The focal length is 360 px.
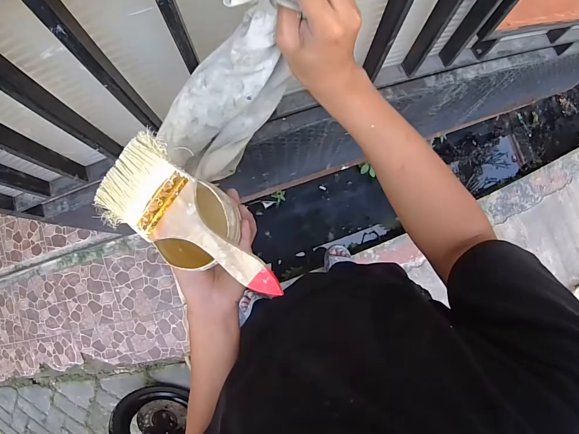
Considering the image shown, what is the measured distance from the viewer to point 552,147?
1.81 m

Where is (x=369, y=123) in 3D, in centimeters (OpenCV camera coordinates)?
(8.1, -9.2, 34.9)

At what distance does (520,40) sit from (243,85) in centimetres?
76.7

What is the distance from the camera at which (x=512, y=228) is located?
152.3cm

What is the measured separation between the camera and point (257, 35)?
12.21 inches

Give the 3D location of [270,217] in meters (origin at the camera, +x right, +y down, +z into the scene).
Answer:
(-0.099, 0.004, 1.848)

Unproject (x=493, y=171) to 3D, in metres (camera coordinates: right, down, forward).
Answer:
(1.185, -0.237, 1.857)

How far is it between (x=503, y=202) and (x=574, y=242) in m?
0.54

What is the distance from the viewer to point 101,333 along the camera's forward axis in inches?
55.45

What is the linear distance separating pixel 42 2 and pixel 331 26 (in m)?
0.25

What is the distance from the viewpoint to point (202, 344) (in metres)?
0.41

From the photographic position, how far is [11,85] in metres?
0.29

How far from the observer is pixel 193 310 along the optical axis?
0.41 metres

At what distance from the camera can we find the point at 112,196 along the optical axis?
0.983 ft

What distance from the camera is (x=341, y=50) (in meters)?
0.29

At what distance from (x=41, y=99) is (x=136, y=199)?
0.23 m

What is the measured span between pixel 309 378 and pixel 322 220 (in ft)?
5.04
